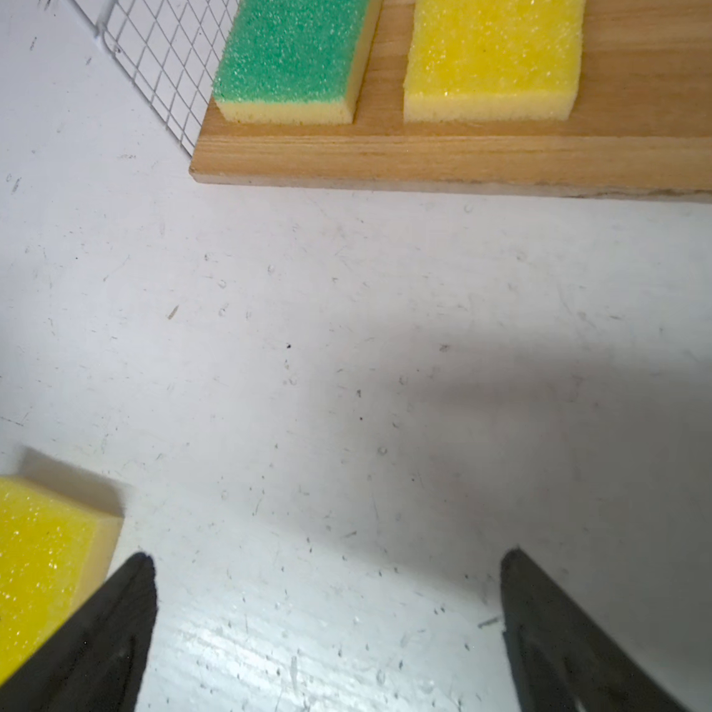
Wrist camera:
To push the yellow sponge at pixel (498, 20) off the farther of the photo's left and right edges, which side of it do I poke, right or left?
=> Right.
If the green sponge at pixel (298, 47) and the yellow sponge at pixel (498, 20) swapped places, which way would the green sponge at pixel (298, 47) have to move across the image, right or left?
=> Right.
